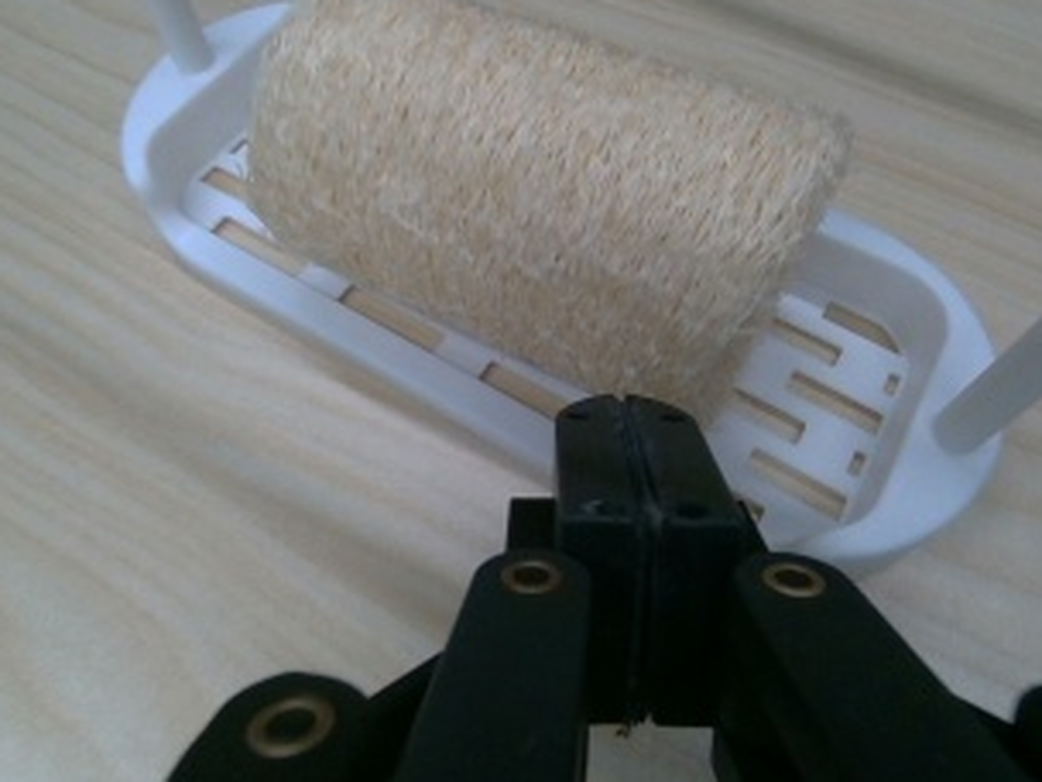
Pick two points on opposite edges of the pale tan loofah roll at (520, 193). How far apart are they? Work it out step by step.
Physical size ≈ 7.8 cm
Endpoints: (259, 110), (785, 277)
Apparent size = sqrt((785 - 259)^2 + (277 - 110)^2) = 552 px
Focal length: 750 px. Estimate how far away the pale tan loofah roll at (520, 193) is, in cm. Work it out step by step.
Depth = focal length * physical size / apparent size = 750 * 7.8 / 552 = 10.6 cm
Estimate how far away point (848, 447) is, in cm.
12.9
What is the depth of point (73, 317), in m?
0.140
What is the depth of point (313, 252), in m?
0.120
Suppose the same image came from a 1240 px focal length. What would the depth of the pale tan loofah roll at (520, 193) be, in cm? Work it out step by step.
Depth = focal length * physical size / apparent size = 1240 * 7.8 / 552 = 17.5 cm
